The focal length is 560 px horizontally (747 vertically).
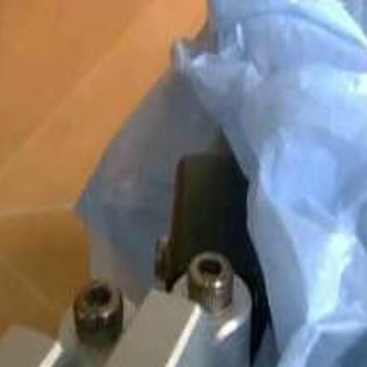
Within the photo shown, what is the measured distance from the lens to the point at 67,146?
0.516 m

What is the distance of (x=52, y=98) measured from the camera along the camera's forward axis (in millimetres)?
537

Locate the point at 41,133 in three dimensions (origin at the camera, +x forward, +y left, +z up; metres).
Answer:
(0.519, 0.130, 0.036)

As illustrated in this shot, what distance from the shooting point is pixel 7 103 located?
0.528 m

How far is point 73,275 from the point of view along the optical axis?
1.519ft

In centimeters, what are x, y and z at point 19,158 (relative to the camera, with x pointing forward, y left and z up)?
(50.6, 14.7, 1.7)

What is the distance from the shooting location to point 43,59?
0.557m

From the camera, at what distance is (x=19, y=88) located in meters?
0.538

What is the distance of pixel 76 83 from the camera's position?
21.60 inches

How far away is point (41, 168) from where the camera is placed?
1.651ft

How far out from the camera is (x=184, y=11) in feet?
1.997
